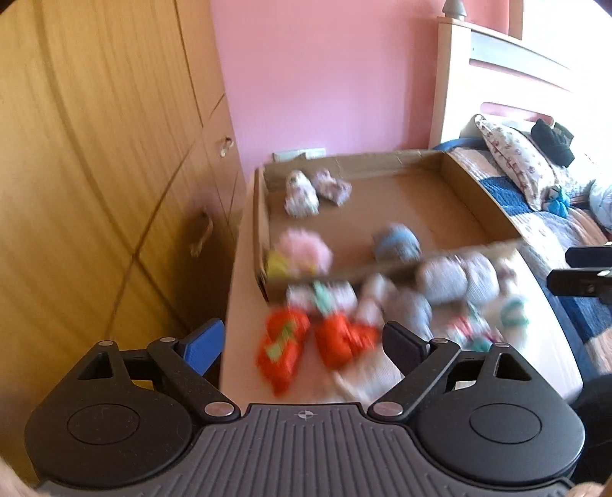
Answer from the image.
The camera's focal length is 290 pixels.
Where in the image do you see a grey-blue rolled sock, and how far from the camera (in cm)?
[396, 242], 28.7 cm
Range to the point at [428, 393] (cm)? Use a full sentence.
The camera depth at the point at [428, 393] is 6.5 cm.
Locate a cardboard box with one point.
[413, 190]
